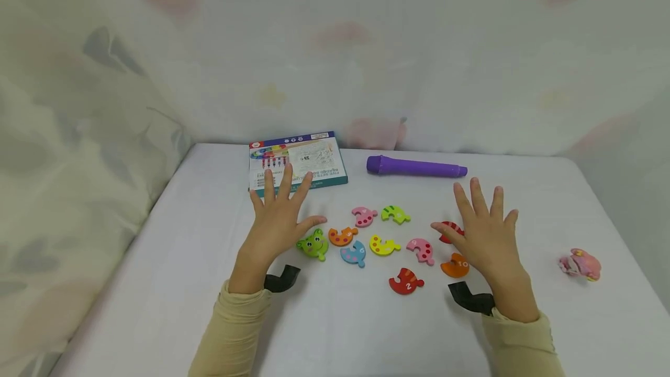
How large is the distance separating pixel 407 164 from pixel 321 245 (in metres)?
0.29

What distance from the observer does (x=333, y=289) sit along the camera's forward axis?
17.69 inches

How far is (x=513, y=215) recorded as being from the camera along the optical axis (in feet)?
1.30

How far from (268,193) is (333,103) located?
0.30 meters

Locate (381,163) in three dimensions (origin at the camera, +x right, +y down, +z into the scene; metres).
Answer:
(0.094, -0.065, 0.581)

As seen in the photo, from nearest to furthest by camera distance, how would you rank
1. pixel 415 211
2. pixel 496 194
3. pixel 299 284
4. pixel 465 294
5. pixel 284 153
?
1. pixel 465 294
2. pixel 496 194
3. pixel 299 284
4. pixel 415 211
5. pixel 284 153

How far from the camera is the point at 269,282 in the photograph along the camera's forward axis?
38.0 cm

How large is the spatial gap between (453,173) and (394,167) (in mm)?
142

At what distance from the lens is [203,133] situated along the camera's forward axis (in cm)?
65.0

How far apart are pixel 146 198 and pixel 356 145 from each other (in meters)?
0.52

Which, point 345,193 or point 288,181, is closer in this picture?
point 288,181

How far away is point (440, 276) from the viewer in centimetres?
46.1

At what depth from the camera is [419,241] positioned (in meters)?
0.50

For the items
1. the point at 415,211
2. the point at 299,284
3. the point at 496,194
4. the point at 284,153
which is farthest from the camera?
the point at 284,153

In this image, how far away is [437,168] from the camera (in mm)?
581

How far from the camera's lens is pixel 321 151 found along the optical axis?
0.61 meters

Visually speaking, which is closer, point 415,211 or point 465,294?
point 465,294

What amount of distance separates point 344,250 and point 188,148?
53.6cm

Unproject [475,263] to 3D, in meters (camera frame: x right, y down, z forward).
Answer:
(0.187, 0.117, 0.343)

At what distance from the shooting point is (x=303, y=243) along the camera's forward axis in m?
0.50

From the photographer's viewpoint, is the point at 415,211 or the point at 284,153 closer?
the point at 415,211

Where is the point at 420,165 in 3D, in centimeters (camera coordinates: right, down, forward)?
(18.6, -6.1, 58.0)

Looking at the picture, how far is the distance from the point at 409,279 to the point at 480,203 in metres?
0.19
